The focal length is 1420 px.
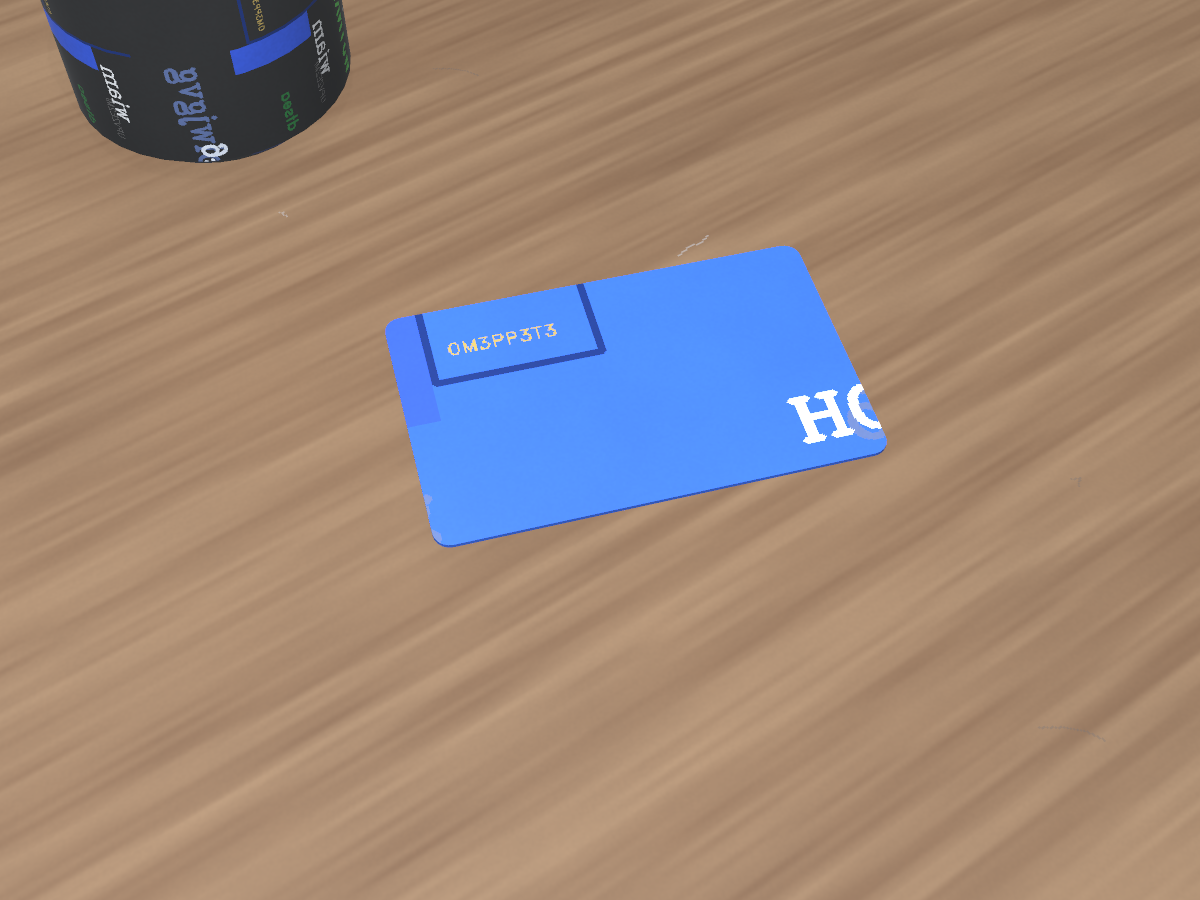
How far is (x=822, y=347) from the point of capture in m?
0.277

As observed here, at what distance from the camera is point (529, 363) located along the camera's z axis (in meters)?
0.274

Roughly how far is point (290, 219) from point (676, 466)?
0.100 metres

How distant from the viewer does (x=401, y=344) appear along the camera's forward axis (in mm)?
276

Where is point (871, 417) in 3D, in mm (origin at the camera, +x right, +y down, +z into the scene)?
(51, -6, 268)

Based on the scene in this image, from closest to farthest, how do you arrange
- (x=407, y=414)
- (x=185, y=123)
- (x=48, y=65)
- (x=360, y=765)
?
(x=360, y=765)
(x=407, y=414)
(x=185, y=123)
(x=48, y=65)

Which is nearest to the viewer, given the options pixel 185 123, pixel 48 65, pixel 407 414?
pixel 407 414

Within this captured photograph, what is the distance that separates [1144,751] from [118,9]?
0.738ft

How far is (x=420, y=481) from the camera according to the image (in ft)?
0.846

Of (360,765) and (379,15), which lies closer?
(360,765)

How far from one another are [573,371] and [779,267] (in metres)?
0.050

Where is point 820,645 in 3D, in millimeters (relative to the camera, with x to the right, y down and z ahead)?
(37, 33, 241)

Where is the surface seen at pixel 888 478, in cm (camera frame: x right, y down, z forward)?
(5.3, 0.5, 26.1)

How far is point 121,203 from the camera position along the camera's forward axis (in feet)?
0.978

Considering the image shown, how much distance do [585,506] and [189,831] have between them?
8.6 cm

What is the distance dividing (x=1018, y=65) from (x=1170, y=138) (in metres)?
0.038

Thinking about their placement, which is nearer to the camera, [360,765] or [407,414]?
[360,765]

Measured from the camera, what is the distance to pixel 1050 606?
0.806ft

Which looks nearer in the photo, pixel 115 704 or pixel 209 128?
pixel 115 704

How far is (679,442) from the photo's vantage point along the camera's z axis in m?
0.264

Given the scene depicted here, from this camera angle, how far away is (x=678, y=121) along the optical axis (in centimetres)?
31.5

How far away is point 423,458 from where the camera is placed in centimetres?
26.1

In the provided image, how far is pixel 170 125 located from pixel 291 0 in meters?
0.036
